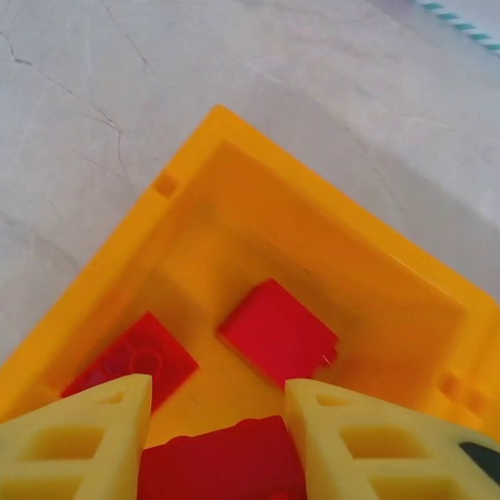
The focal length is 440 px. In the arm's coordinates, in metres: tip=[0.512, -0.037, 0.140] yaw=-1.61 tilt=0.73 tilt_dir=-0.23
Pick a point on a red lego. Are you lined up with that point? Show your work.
Red lego: pixel (222, 461)
Spot straight below the gripper: (184, 377)
Offset right in the picture ≈ -0.002 m
Offset up in the picture ≈ -0.010 m
Picture right, in the arm's axes = (cos(yaw), sin(yaw)) = (cos(-1.61), sin(-1.61)) = (-0.039, -0.999)
Picture up, in the arm's axes = (-sin(yaw), cos(yaw)) = (0.999, -0.039)
Move = offset right · picture right + offset up · picture up = -0.002 · (-0.039, -0.999) + (-0.010) · (0.999, -0.039) = (-0.010, 0.002) m
New position = tip + move = (0.512, -0.037) + (-0.010, 0.002) = (0.502, -0.035) m
Length of the move = √((-0.010)² + 0.002²) = 0.010 m
Lined up (within 0.02 m)? 0.010 < 0.02, so yes
